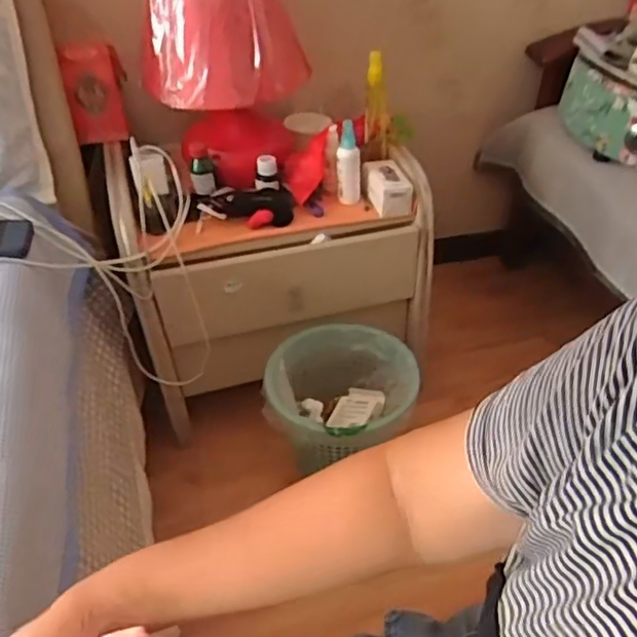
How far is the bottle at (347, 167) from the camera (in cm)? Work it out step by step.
Opposite edges: (347, 120), (349, 205)
True span ~ 14.3 cm
Span in the image = sqrt((349 - 347)**2 + (205 - 120)**2) = 85 px
Focal length ~ 630 px
Distance = focal length * true span / span in the image = 630 * 14.3 / 85 = 106.0 cm
